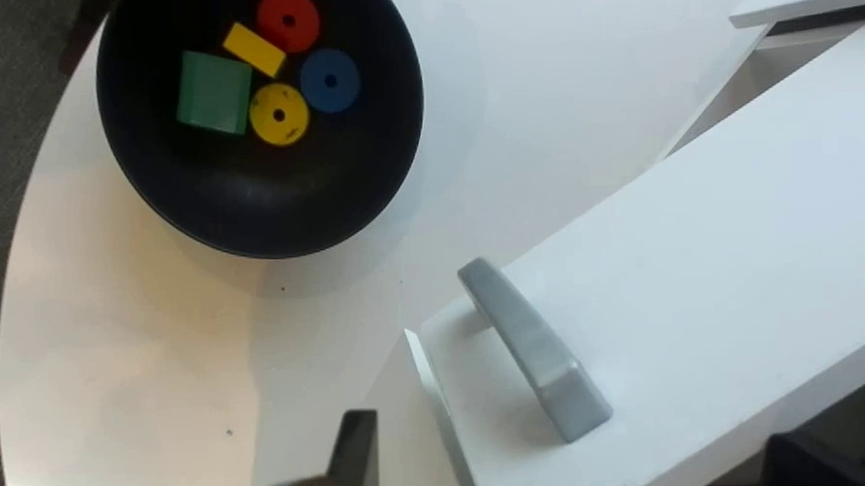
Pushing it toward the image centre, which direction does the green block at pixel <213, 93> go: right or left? right
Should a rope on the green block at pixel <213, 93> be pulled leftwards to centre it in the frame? no
